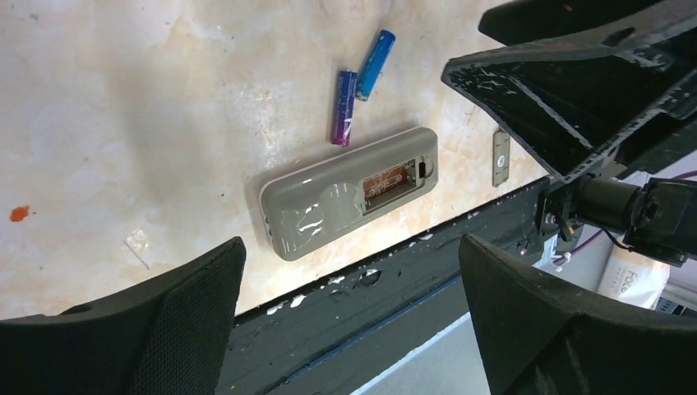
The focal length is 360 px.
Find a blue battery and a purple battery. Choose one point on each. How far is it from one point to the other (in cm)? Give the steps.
Blue battery: at (376, 61), depth ≈ 21.0 cm
Purple battery: at (347, 76), depth ≈ 20.1 cm
Gap in the image plane ≈ 2.1 cm
Depth gap = 21.0 - 20.1 = 0.9 cm
Distance = sqrt(gap in the image plane^2 + depth gap^2) = sqrt(2.1^2 + 0.9^2) = 2.3 cm
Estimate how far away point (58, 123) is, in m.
0.14
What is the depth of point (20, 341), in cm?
4.7
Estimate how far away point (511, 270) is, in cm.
10.4
